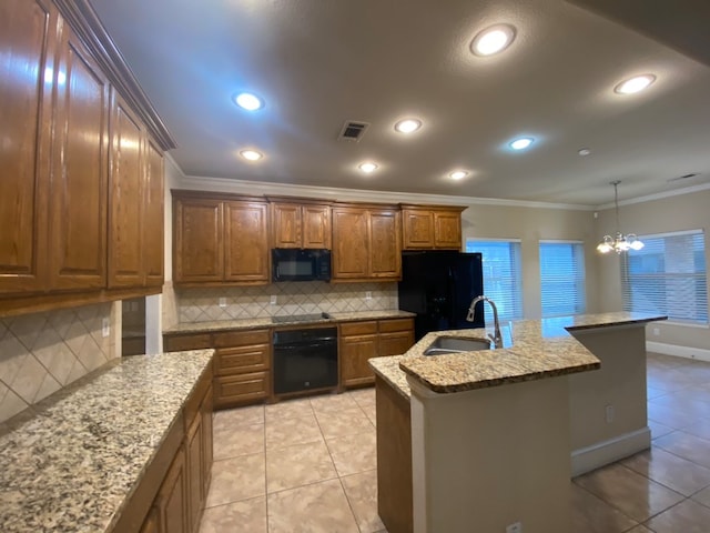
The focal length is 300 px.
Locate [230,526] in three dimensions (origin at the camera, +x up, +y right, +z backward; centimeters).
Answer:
(-148, -71, -169)

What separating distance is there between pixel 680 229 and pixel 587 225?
123cm

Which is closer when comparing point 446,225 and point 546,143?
point 546,143

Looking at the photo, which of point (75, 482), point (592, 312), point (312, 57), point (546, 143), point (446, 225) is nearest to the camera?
point (75, 482)

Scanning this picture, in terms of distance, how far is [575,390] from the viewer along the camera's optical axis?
204 cm

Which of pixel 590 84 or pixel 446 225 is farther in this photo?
pixel 446 225

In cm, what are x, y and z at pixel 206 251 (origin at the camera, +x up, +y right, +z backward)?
(17, -165, -332)

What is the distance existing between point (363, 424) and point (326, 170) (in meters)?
2.70

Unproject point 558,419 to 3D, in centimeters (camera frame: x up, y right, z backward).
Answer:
(-65, 87, -127)

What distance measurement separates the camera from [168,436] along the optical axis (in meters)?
1.14

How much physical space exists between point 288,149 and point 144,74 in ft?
4.03

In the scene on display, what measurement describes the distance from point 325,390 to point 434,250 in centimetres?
236

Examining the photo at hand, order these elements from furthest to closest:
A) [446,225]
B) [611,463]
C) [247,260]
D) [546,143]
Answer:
1. [446,225]
2. [247,260]
3. [546,143]
4. [611,463]

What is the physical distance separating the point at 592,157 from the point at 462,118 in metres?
1.93

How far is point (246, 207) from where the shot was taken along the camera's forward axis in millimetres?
3465

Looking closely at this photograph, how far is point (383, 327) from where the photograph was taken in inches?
147

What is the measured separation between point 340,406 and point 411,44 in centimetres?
317

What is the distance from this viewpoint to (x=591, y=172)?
372cm

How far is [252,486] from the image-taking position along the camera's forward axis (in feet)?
6.57

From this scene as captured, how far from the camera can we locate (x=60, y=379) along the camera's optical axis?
4.79 ft

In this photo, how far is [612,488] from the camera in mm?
1931

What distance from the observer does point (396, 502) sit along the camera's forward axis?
57.6 inches

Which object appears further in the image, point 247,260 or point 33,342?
point 247,260
